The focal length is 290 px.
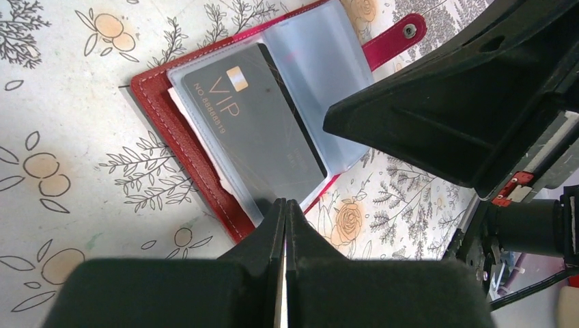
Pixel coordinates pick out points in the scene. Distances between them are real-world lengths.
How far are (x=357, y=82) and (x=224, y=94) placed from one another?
9.9cm

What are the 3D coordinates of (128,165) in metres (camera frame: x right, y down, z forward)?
(-0.067, -0.001, 0.120)

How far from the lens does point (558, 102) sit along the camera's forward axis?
0.114m

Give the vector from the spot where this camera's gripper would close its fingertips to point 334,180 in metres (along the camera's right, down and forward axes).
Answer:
(0.031, -0.010, 0.042)

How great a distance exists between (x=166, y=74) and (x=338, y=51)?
11.0cm

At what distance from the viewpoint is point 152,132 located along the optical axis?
4.99 inches

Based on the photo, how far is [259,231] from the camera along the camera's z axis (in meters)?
0.097

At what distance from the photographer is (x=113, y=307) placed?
0.030m

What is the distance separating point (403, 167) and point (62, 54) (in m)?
0.236

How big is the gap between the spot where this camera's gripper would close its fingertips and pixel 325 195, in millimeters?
48

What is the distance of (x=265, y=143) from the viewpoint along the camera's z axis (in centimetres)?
15.3

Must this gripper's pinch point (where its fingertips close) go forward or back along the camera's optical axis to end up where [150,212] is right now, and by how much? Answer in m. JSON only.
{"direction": "back", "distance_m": 0.025}

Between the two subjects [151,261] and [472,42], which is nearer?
[151,261]

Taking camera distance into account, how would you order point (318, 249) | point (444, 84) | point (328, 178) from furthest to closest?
point (328, 178)
point (444, 84)
point (318, 249)

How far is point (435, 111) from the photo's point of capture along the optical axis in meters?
0.140

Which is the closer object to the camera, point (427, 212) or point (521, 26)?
point (521, 26)

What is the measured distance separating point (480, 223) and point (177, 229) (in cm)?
32.8

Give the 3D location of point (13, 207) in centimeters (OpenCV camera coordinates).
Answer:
(-9.3, 1.3, 9.7)

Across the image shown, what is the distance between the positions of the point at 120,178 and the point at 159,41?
6.4 centimetres

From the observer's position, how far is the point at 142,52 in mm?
127

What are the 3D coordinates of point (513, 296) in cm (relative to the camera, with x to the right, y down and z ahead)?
(27.6, 16.1, 36.0)

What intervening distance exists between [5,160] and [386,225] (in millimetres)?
221

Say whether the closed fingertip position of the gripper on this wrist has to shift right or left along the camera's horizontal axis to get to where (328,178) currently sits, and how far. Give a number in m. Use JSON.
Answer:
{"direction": "right", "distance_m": 0.025}

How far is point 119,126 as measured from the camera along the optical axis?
11.9cm

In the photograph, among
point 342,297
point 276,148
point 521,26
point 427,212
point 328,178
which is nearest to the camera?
point 342,297

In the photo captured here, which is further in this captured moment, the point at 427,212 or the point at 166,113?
the point at 427,212

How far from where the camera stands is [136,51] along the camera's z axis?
125 mm
